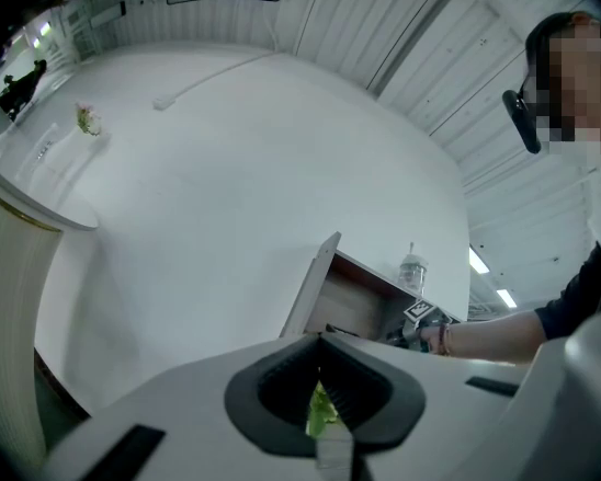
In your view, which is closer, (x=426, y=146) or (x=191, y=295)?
(x=191, y=295)

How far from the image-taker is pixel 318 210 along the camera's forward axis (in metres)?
0.574

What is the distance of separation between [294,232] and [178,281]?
0.370 metres

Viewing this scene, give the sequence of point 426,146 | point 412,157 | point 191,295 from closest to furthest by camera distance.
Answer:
point 191,295 < point 412,157 < point 426,146

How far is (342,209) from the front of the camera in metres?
0.601

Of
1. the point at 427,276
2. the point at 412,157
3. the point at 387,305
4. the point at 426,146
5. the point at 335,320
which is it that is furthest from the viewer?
the point at 426,146

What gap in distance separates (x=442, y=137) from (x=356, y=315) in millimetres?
1805

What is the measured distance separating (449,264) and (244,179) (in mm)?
1051

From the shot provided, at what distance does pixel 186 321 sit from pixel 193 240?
22.7 cm

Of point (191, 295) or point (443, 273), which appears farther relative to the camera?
point (443, 273)

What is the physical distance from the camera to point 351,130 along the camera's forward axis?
78.8 centimetres

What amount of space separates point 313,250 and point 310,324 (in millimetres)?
229

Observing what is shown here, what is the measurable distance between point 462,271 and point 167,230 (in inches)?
54.67

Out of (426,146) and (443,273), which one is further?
(426,146)

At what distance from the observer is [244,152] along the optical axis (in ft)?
1.902

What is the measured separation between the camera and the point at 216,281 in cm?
42.8

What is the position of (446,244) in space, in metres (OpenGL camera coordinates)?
(0.811, -0.015, -0.721)

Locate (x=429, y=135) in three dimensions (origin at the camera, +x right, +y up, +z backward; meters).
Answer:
(1.198, 1.035, -1.166)

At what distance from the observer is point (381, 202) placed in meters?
0.668

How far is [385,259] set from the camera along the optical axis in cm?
58.2

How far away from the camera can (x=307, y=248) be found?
1.711 ft

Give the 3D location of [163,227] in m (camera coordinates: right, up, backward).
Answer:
(-0.414, 0.044, -0.431)

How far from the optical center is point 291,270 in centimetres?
48.7
